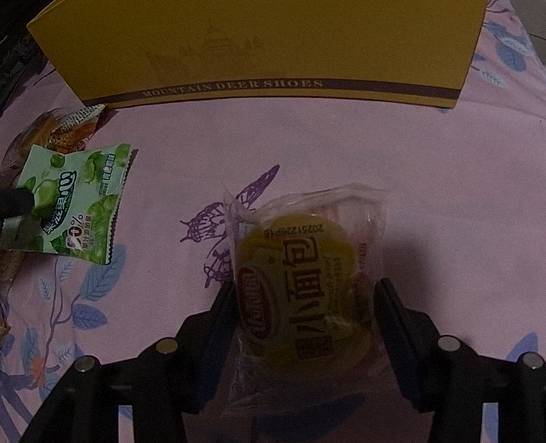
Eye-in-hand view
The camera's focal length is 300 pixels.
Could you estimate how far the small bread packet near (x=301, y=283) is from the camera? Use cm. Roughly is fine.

The camera is 11cm from the small bread packet near (x=301, y=283).

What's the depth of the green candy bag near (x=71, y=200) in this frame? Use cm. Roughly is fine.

It's roughly 18cm from the lens.

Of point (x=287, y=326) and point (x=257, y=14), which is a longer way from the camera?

point (x=257, y=14)

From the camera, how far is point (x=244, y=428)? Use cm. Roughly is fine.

12cm from the camera.

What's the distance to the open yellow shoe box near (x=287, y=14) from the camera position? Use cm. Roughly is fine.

About 13cm.

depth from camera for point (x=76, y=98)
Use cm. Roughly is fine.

The depth is 28cm.

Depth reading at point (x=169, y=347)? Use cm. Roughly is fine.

Point (x=169, y=347) sits about 8cm away.

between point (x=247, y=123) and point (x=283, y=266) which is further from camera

That's point (x=247, y=123).

